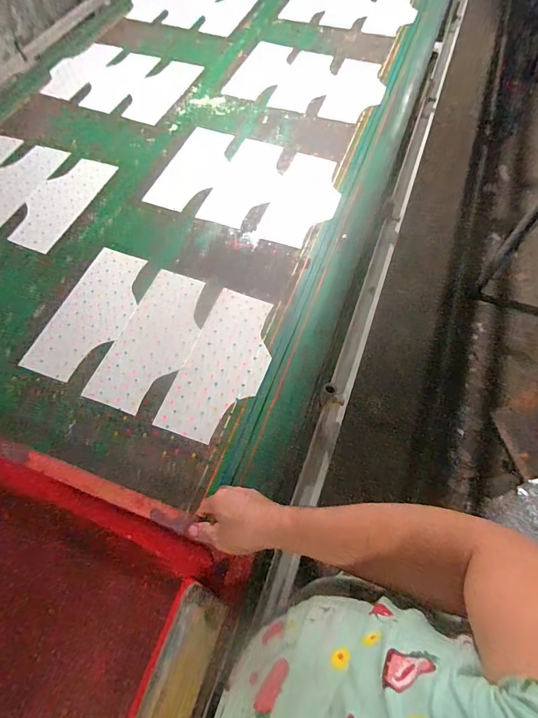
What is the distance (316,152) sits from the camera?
994 mm

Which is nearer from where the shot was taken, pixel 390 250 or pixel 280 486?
pixel 280 486

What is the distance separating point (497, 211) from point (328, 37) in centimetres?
131.6

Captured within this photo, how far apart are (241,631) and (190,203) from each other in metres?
0.864

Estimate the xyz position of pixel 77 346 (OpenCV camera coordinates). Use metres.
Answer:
(-0.377, -0.028, 0.748)

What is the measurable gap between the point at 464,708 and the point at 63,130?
1405 mm

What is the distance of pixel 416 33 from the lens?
1.257 meters

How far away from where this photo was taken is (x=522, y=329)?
5.776 ft

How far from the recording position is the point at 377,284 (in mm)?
805

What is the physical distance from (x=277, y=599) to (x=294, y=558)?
0.059 m

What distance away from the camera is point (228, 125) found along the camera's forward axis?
1060mm

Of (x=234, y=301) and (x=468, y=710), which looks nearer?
(x=468, y=710)

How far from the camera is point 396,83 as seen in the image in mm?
1149

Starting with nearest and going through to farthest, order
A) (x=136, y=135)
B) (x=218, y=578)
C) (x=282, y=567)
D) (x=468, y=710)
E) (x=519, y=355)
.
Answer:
(x=468, y=710)
(x=218, y=578)
(x=282, y=567)
(x=136, y=135)
(x=519, y=355)

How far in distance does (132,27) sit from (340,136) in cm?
99.5

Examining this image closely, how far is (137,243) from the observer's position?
34.19 inches

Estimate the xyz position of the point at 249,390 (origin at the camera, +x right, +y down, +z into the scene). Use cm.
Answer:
(-3.6, 5.6, 70.4)

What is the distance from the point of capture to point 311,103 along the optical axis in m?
1.092

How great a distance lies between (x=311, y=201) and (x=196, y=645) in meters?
0.880

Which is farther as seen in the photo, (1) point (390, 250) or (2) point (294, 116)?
(2) point (294, 116)

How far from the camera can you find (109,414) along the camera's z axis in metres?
0.686

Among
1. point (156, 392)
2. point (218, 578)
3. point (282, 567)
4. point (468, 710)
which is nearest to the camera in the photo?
point (468, 710)

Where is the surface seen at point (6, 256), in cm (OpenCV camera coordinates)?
(-59.9, -23.6, 85.2)
